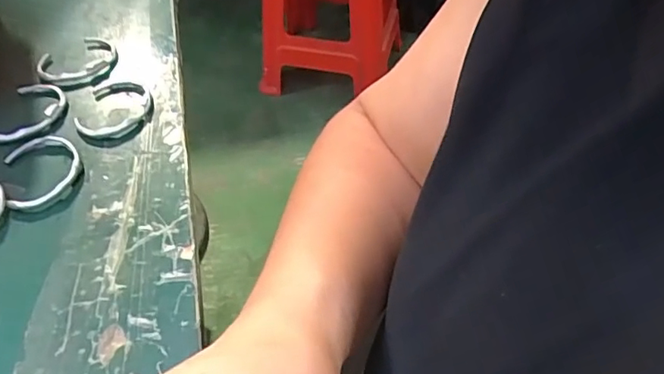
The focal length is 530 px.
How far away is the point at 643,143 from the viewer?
5.96 inches

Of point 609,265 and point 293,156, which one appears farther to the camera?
point 293,156

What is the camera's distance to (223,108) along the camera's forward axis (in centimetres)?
156.5

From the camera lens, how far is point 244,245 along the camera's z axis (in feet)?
4.027

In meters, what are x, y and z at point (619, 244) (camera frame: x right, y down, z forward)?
(0.083, 0.017, 0.152)

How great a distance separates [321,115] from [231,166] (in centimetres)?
28.9

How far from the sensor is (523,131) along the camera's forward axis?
0.182 meters

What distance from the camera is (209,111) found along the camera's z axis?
153.0 centimetres

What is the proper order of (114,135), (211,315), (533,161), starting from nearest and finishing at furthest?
(533,161)
(114,135)
(211,315)

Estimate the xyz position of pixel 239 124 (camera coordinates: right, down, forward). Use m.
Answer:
(-0.267, -0.182, 1.533)

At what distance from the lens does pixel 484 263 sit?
18.1 cm

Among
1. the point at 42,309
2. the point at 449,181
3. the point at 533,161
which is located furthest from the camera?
the point at 42,309

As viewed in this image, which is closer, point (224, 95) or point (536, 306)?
point (536, 306)

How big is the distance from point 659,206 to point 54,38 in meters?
0.514

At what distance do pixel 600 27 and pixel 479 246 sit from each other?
0.272ft

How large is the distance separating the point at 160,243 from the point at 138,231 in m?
0.019

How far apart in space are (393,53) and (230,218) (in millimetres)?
707

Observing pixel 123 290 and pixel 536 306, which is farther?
pixel 123 290

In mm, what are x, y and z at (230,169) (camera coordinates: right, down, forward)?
(-261, -46, 1370)

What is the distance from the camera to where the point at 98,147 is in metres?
0.404

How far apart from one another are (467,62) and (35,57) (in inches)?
16.31

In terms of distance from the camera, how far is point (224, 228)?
4.086 feet

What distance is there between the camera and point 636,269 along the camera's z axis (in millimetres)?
148
